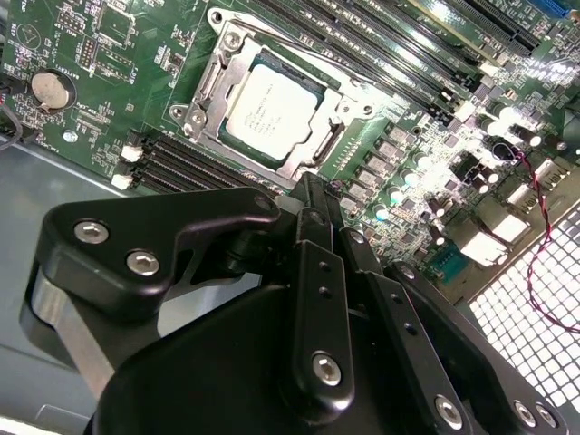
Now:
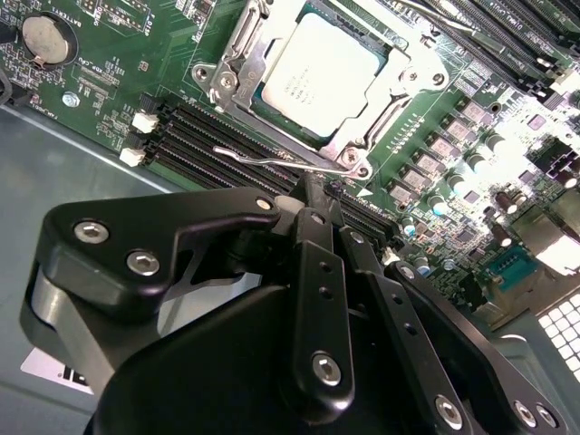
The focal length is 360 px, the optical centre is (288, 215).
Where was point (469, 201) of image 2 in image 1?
[407, 208]
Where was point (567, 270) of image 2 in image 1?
[488, 261]
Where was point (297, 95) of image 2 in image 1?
[254, 127]
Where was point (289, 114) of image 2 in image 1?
[250, 142]
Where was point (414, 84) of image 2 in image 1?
[348, 115]
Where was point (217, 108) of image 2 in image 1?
[190, 139]
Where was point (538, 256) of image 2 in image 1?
[462, 250]
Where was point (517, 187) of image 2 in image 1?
[444, 194]
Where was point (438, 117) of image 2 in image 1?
[372, 140]
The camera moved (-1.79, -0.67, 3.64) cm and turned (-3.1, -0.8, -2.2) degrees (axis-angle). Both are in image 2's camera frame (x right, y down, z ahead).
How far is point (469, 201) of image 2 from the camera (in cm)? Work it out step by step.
Same point in image 1: (407, 208)
Lens distortion: small
Without the rotation = (407, 208) rotated by (3.1, 0.8, 2.2) degrees = (413, 193)
Shift in x = 413 - 469 = -56 px
Pixels from centre = 413 - 288 = 125 px
Depth = (focal length × move right - pixels from centre × move ahead) / shift = (360 × (-1.79) - 125 × 3.64) / (-56) = (-644.4 - 455) / (-56) = -1099.4 / (-56) = 19.6 cm
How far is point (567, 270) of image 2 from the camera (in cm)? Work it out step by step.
Same point in image 1: (488, 261)
Lens distortion: small
Without the rotation = (488, 261) rotated by (3.1, 0.8, 2.2) degrees = (492, 249)
Shift in x = 492 - 567 = -75 px
Pixels from centre = 492 - 288 = 204 px
Depth = (focal length × move right - pixels from centre × move ahead) / shift = (360 × (-1.79) - 204 × 3.64) / (-75) = (-644.4 - 742.56) / (-75) = -1386.96 / (-75) = 18.5 cm
